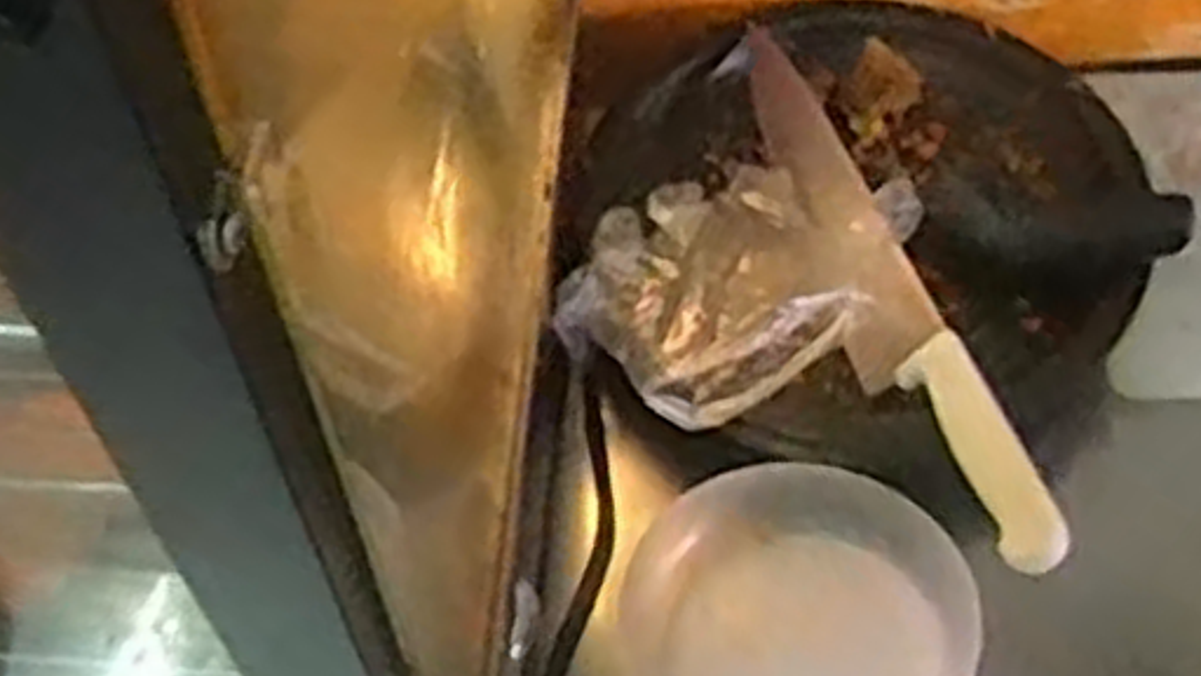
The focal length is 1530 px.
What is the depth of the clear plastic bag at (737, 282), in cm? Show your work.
Edges: (552, 326), (919, 198)
Actual size ≈ 19.4 cm
Apparent size = √((919 − 552)² + (326 − 198)²) = 389 px
Depth = focal length × actual size / apparent size = 1530 × 19.4 / 389 = 76.3 cm
